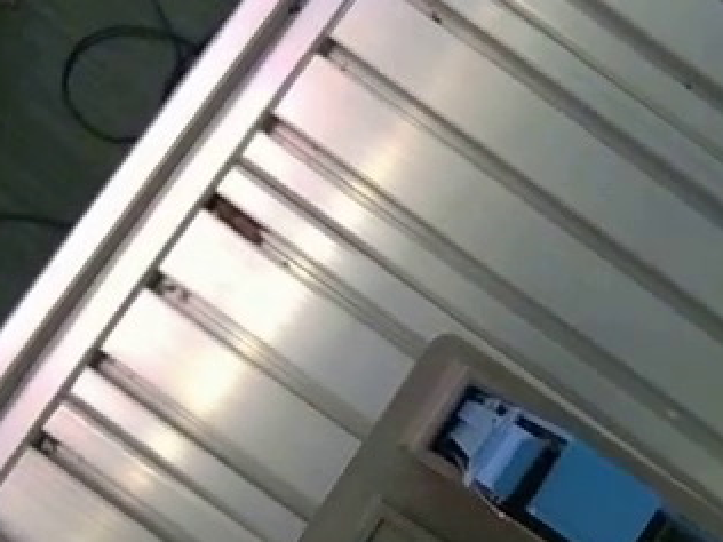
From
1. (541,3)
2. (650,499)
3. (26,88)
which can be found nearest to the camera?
(650,499)

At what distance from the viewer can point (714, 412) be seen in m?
0.368

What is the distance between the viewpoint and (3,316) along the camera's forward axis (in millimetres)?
1205

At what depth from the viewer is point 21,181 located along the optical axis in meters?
1.221

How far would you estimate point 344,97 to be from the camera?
0.383 m

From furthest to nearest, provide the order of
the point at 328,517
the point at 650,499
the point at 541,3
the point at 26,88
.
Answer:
the point at 26,88
the point at 541,3
the point at 328,517
the point at 650,499

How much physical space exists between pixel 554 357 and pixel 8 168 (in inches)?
40.32

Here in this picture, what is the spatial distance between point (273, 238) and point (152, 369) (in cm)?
7.3

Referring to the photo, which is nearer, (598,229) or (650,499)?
(650,499)

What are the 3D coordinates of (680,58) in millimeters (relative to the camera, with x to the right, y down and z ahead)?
(135, -90, 382)

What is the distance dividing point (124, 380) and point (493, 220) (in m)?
0.166

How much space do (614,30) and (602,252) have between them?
94 mm

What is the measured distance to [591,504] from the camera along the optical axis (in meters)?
0.210

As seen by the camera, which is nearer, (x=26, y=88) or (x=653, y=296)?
(x=653, y=296)

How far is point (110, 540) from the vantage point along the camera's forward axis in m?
0.369

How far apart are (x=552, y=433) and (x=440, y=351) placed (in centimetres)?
14.6

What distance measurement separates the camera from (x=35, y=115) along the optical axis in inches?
48.38

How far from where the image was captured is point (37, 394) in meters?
0.374

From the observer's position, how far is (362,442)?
364 millimetres

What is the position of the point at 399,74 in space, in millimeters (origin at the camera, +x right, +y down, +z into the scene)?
(16, -82, 384)

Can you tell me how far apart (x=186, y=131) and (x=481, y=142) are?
12.2 cm

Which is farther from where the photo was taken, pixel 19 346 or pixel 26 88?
pixel 26 88

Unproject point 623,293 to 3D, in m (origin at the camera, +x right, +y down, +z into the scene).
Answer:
(0.109, 0.010, 0.373)
